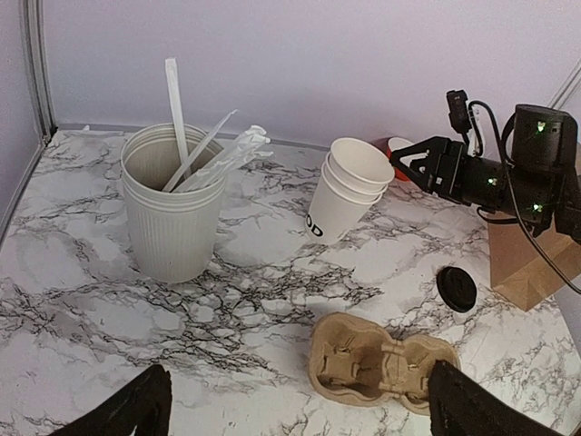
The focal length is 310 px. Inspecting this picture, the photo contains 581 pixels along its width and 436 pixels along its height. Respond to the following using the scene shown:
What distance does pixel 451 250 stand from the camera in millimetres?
549

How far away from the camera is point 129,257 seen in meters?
0.346

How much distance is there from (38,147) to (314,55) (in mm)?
524

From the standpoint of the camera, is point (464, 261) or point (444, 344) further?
point (464, 261)

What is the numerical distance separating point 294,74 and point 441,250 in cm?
42.7

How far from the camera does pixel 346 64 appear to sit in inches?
20.02

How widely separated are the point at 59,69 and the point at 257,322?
0.544 meters

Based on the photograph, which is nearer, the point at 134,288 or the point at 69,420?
the point at 69,420

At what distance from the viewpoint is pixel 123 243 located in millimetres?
354

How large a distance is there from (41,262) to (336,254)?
41.6cm

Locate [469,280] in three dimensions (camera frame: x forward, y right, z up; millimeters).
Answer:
(490, 315, -102)

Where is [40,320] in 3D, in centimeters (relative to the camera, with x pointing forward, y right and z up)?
(25.4, -29.2, -11.0)

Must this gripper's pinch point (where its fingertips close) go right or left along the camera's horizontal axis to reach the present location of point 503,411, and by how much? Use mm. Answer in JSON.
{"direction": "right", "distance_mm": 52}

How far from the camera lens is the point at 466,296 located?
464 millimetres

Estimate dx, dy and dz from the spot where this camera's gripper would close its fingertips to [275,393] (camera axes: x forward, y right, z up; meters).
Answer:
(0.207, -0.024, -0.132)

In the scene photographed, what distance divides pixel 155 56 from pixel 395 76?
44.9 centimetres

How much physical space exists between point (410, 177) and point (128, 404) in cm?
36.3

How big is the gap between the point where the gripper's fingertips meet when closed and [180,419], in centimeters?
24.5

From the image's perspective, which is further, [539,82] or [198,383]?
[539,82]

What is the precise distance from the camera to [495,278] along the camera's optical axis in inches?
20.65

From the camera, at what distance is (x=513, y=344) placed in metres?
0.442

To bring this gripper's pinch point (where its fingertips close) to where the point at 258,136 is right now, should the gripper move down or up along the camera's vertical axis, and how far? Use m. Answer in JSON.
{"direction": "up", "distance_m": 0.118}

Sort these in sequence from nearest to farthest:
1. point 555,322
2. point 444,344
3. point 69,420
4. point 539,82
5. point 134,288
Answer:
point 69,420, point 134,288, point 444,344, point 555,322, point 539,82

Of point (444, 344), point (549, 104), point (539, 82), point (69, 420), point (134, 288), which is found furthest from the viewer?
point (549, 104)

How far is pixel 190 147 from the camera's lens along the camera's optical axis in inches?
11.94

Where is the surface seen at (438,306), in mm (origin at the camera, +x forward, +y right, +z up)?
(449, 232, -134)

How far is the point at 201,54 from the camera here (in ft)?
1.464
